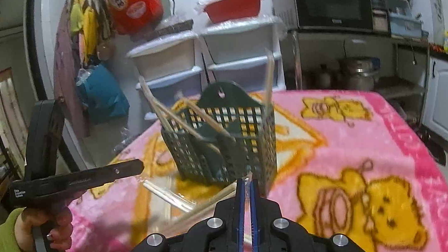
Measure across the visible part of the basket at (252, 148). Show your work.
Real size ≈ 17.0 cm
Edges: (212, 183), (232, 82)
Apparent size = √((232 − 212)² + (183 − 82)²) = 103 px
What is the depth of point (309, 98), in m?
0.606
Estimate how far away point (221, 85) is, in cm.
29.9
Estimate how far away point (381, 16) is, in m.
0.710
